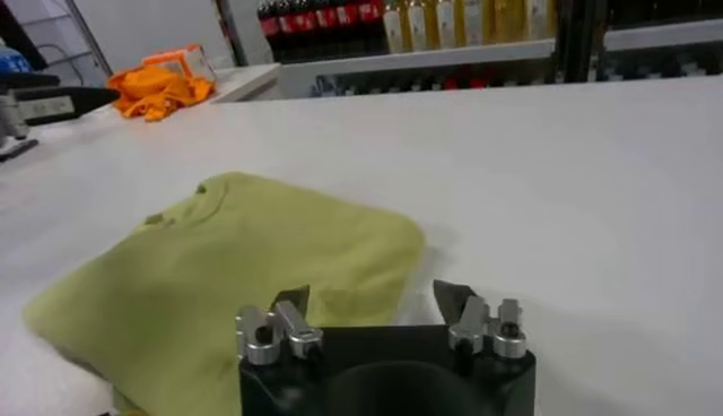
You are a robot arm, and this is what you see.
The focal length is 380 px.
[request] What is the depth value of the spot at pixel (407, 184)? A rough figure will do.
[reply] 0.36 m
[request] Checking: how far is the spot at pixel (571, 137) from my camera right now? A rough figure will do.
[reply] 0.37 m
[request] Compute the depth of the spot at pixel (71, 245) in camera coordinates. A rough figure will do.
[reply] 0.41 m
